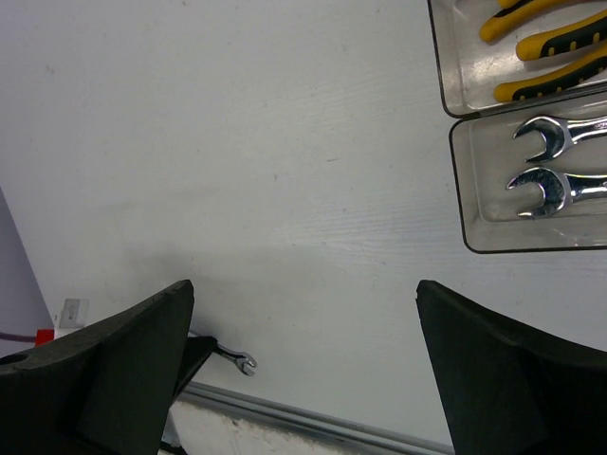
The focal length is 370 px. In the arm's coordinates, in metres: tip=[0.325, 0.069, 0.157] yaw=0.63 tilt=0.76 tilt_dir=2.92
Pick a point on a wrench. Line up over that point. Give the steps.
Wrench: at (563, 190)
Where the gripper would land: (421, 204)
Error right in the image ≈ 0.089 m
Error up in the image ≈ 0.020 m
Image right, in the arm's axes = (cos(yaw), sin(yaw)) = (cos(0.63), sin(0.63)) = (0.808, 0.589)
Image up, in the arm's axes = (-sin(yaw), cos(yaw)) = (-0.589, 0.808)
Move = error right × image right + error up × image up = 0.089 × (0.808, 0.589) + 0.020 × (-0.589, 0.808) = (0.060, 0.069) m
Target = tip + move = (0.325, 0.069) + (0.060, 0.069) = (0.385, 0.138) m
Distance to move = √(0.060² + 0.069²) = 0.091 m
Lined up before the move (within 0.02 m)? 0.091 ≥ 0.02, so no
